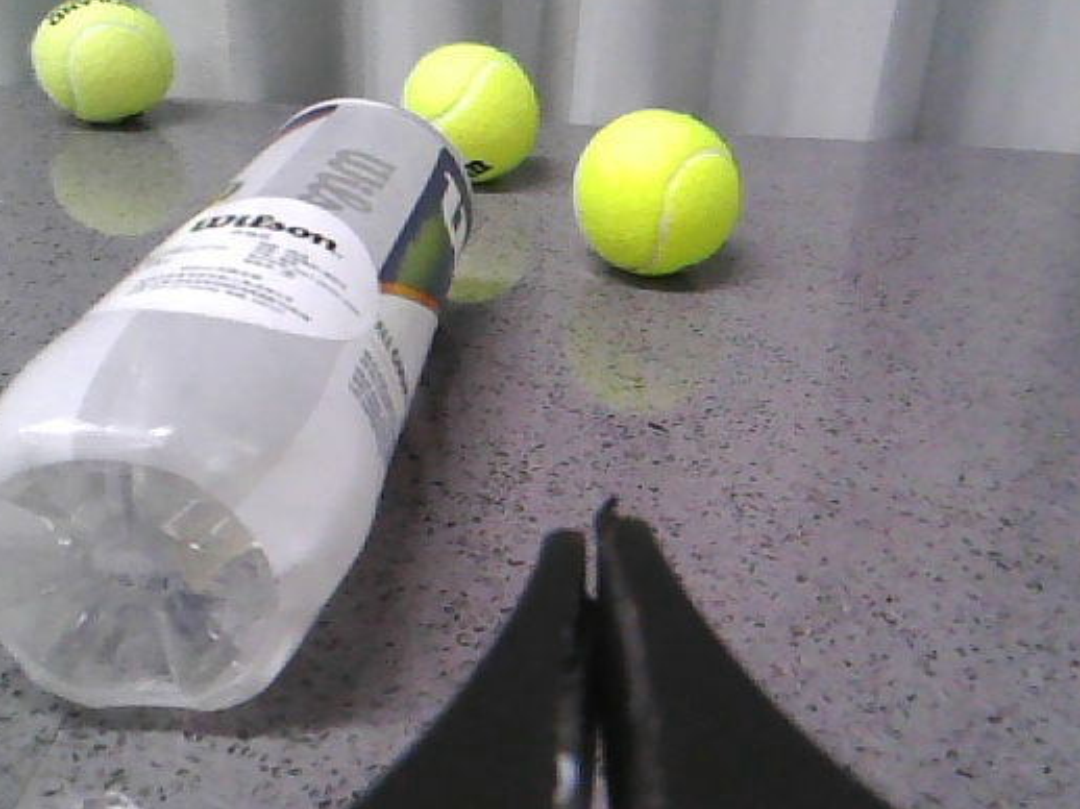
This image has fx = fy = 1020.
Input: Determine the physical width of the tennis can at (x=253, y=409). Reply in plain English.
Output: 6.9 cm wide.
